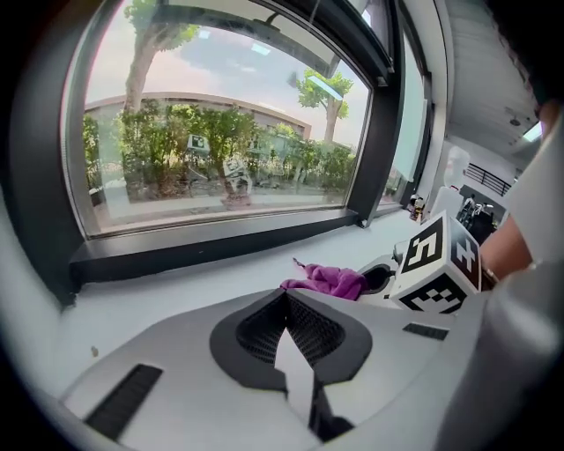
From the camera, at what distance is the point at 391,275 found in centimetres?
15.2

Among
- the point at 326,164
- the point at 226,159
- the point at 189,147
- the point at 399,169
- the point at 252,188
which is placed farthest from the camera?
the point at 399,169

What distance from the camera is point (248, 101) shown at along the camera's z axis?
0.23m

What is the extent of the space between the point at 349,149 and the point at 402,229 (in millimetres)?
611

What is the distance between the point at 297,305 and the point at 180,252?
0.22 m

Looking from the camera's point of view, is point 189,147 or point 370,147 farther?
point 370,147

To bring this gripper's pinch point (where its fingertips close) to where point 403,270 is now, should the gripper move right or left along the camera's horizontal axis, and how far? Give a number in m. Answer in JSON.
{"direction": "right", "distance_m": 0.116}

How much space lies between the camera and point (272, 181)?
13.82 inches

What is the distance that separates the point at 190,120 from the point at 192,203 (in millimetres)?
174

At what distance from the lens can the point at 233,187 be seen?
30.1 centimetres

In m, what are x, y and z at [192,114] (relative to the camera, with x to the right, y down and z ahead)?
(-0.173, -0.210, 0.184)

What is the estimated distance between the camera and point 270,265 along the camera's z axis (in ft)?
0.90

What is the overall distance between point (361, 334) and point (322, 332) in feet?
0.09

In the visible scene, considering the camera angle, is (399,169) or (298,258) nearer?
(298,258)

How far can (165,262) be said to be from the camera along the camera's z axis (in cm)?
18.8

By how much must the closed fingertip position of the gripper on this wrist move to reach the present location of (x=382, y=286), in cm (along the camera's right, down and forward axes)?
(13.0, 3.4, 4.1)

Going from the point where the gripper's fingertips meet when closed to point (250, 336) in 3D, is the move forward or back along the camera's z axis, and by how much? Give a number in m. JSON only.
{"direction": "back", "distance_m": 0.049}

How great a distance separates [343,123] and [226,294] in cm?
60.6

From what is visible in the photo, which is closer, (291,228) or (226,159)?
(226,159)

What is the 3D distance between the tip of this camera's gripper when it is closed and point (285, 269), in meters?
0.17

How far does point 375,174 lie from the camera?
1.505 ft

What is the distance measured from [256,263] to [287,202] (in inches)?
8.59

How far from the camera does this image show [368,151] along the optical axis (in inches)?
18.16

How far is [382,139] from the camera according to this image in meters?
0.41

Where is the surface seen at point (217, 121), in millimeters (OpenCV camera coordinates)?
(-133, -209, 215)

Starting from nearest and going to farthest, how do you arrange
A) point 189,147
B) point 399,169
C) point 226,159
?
point 189,147, point 226,159, point 399,169

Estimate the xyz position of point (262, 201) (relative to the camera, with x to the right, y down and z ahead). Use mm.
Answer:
(-57, -63, 360)
